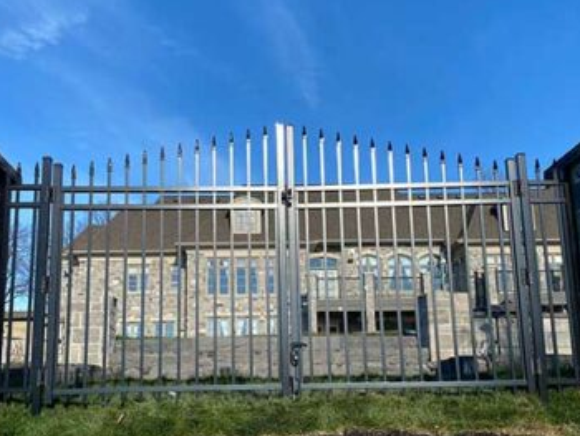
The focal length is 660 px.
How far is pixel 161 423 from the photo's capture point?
4679 millimetres

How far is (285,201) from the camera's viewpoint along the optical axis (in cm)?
543

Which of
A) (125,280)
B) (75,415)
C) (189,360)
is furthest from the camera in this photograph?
(189,360)

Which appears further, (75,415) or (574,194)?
(574,194)

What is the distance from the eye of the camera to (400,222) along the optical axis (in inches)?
822

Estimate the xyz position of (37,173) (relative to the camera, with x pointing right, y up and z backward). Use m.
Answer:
(-2.09, 0.37, -5.40)

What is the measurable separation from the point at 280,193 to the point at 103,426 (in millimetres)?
2281

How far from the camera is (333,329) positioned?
25489mm

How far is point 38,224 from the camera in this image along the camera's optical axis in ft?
17.3

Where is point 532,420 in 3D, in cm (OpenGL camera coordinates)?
(180, -151, -487)

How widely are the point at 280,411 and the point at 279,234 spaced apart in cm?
140

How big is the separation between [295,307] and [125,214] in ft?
5.56

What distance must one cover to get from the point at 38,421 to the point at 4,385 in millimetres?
673

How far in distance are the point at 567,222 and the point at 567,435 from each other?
1.90 metres

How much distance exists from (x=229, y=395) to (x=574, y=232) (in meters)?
3.20

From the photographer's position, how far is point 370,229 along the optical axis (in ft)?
79.0

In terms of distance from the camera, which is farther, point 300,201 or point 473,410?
point 300,201

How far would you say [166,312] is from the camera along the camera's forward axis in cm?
2129

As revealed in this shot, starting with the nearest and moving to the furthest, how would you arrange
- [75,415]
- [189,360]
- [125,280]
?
[75,415] < [125,280] < [189,360]

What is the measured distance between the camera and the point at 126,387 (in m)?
5.10

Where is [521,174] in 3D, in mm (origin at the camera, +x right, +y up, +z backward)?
(1926, 352, -5599)

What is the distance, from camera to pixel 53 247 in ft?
16.9
